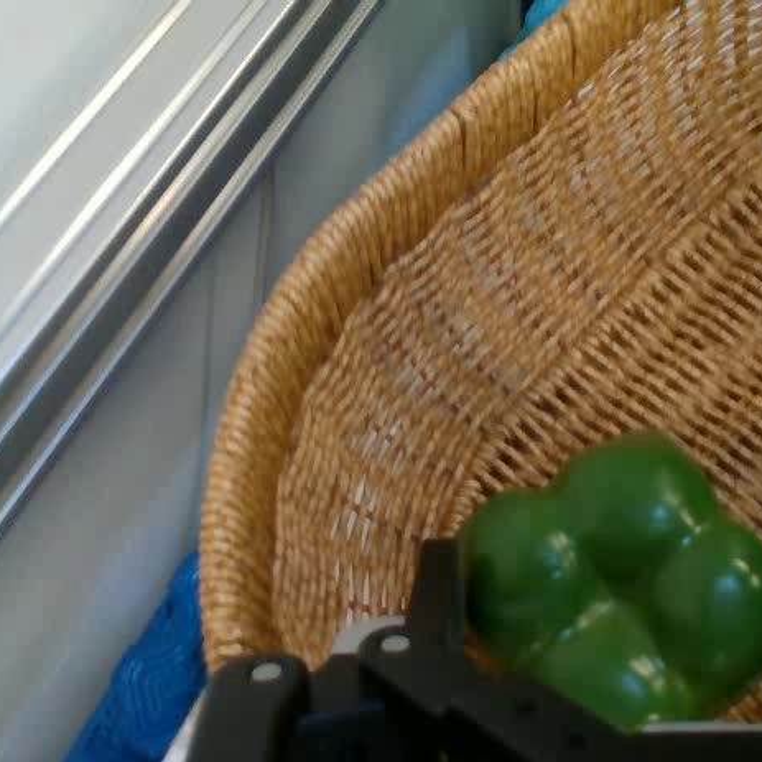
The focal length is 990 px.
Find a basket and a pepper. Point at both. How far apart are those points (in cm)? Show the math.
Basket: pixel (660, 226), depth ≈ 31.4 cm
Pepper: pixel (616, 588), depth ≈ 18.4 cm
Offset across the image ≈ 9.4 cm
Depth offset = 31.4 - 18.4 = 13.0 cm
Total distance = √(offset across the image² + depth offset²) = √(9.4² + 13.0²) = 16.0 cm
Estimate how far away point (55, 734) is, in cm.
49.4
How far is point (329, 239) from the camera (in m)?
0.236
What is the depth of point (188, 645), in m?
0.505
